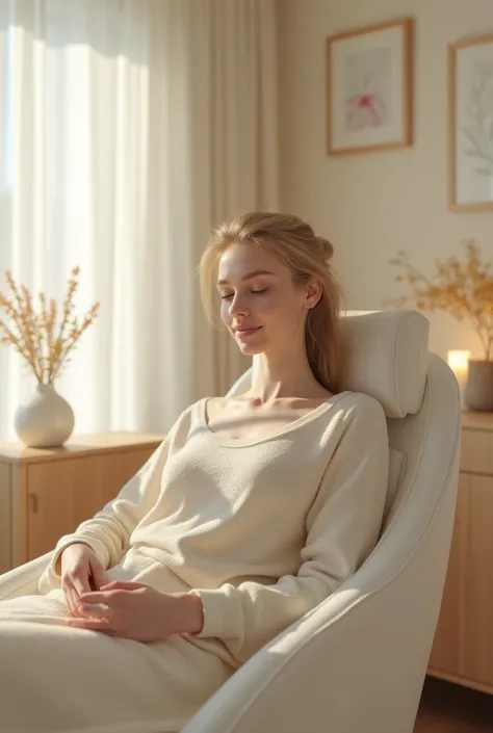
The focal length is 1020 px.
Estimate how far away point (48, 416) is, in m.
2.82
